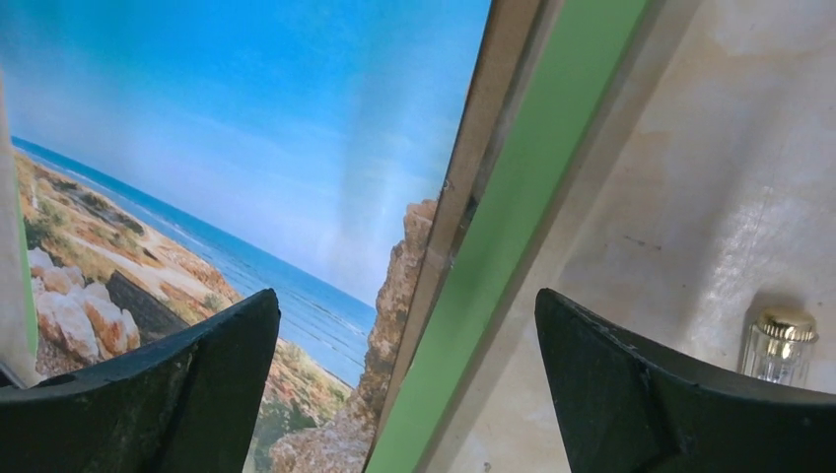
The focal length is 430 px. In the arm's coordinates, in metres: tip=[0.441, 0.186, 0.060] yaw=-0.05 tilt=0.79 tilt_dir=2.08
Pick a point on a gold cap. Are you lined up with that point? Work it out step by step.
Gold cap: pixel (788, 324)
Where the gripper would land if it went straight down: (449, 270)
Error right in the picture ≈ 0.112 m
Error up in the picture ≈ 0.002 m
Picture right, in the arm's axes = (cos(yaw), sin(yaw)) = (cos(-0.05), sin(-0.05)) = (0.999, -0.050)
Picture up, in the arm's axes = (-sin(yaw), cos(yaw)) = (0.050, 0.999)
Move = error right × picture right + error up × picture up = 0.112 × (0.999, -0.050) + 0.002 × (0.050, 0.999) = (0.112, -0.004) m
Goal = tip + move = (0.441, 0.186) + (0.112, -0.004) = (0.553, 0.182) m
Distance to move = √(0.112² + (-0.004)²) = 0.112 m
Lined up (within 0.02 m)? 0.112 ≥ 0.02, so no
